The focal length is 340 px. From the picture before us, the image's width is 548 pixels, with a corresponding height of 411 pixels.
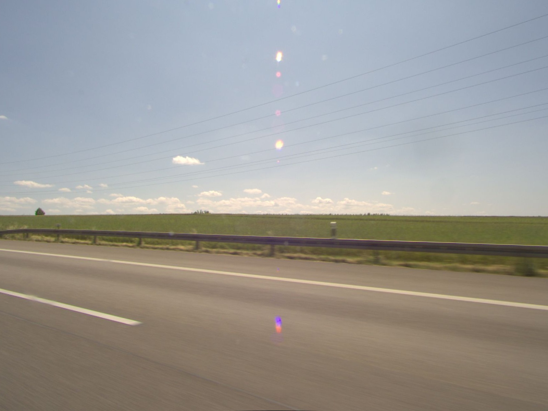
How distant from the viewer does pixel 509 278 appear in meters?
8.07

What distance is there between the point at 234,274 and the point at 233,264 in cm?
175

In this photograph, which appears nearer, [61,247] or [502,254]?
[502,254]

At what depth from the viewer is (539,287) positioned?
23.4 ft

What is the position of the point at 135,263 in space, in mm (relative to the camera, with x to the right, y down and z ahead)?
(-4422, 1790, 10688)

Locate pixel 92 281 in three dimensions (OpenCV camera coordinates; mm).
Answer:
(-4253, 1709, 7877)

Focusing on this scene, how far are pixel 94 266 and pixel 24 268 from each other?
1905mm

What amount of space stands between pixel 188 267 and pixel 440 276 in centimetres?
687

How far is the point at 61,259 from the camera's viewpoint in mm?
11951

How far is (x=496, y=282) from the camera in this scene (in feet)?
25.3

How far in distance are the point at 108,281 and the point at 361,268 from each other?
674cm

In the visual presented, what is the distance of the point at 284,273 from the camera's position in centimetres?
888

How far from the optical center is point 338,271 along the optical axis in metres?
9.18

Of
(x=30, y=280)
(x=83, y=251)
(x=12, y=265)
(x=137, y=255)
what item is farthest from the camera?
(x=83, y=251)

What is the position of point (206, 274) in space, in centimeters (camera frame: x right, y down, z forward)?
(-176, 172, 867)

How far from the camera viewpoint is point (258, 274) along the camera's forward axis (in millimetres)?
8771

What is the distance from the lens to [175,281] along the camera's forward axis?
7799mm

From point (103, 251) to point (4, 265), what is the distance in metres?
4.30

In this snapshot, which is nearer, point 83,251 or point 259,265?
point 259,265

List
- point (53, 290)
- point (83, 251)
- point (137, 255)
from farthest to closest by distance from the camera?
1. point (83, 251)
2. point (137, 255)
3. point (53, 290)

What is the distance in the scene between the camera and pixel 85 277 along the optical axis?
27.1 feet

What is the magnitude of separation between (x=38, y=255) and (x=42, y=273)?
5.15 meters

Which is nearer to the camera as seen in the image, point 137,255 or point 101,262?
point 101,262
